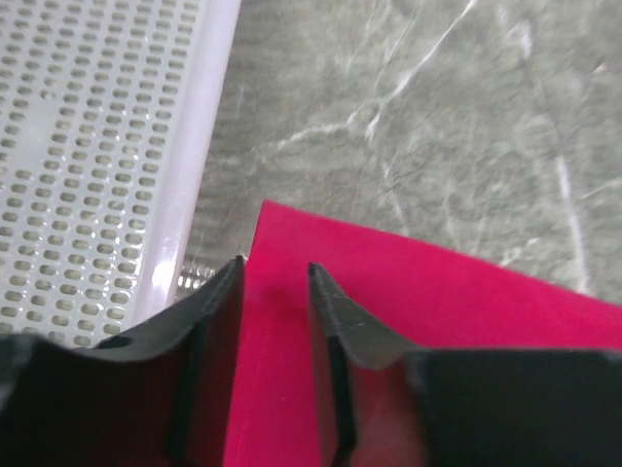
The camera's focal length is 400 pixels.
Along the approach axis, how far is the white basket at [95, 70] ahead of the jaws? Looks like 17.2 centimetres.
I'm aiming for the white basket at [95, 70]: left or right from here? For the white basket at [95, 70], it's left.
